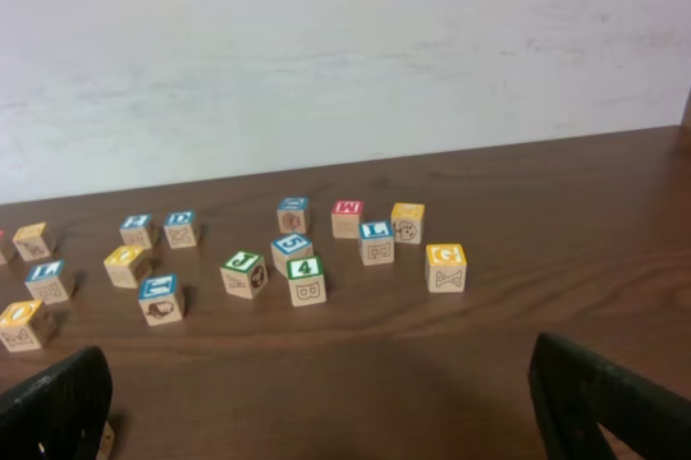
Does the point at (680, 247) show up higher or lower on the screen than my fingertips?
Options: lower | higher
higher
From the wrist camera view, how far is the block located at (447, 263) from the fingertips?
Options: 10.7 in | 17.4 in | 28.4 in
10.7 in
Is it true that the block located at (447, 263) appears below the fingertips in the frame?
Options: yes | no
no
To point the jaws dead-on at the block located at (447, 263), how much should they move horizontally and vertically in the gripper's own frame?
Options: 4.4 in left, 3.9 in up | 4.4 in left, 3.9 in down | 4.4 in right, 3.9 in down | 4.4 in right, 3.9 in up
4.4 in right, 3.9 in down
